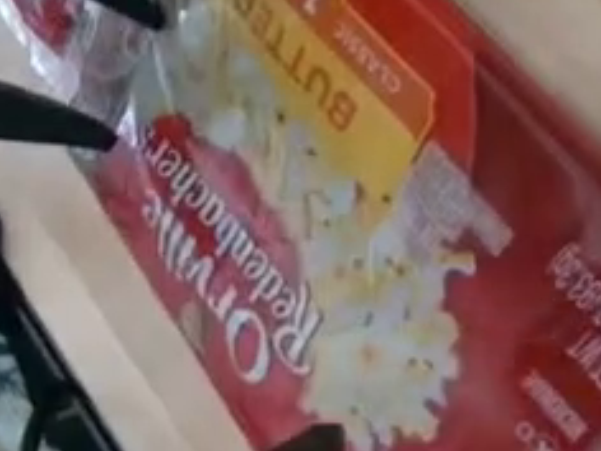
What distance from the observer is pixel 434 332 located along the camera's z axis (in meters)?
0.131

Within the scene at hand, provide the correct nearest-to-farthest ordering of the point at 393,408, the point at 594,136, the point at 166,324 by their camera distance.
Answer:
the point at 594,136, the point at 393,408, the point at 166,324

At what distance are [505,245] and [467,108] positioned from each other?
21 mm

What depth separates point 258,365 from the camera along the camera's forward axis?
17.0 cm

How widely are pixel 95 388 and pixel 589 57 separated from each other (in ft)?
0.756

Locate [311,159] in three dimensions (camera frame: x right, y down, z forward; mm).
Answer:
(3, -11, 147)

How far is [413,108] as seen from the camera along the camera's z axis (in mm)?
128

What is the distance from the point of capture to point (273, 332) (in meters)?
0.165

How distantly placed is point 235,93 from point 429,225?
2.02 inches

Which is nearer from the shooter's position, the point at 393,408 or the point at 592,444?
the point at 592,444

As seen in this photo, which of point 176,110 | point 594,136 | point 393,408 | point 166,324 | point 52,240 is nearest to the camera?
point 594,136

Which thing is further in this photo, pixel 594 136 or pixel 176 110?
pixel 176 110

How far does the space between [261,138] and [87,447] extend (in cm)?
18.4

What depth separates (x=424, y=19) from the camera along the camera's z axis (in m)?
0.125

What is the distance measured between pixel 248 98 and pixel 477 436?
75mm

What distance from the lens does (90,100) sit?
21.4 cm

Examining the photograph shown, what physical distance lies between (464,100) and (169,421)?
166mm

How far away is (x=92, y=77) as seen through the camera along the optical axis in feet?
0.698

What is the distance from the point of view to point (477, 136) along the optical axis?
0.120 metres

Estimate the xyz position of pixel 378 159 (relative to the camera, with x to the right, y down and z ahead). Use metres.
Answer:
(0.013, -0.011, 0.135)

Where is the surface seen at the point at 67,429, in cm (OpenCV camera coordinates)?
(-8.0, 7.3, 30.8)

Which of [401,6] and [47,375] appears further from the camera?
[47,375]

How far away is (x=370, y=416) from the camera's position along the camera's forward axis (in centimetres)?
14.8
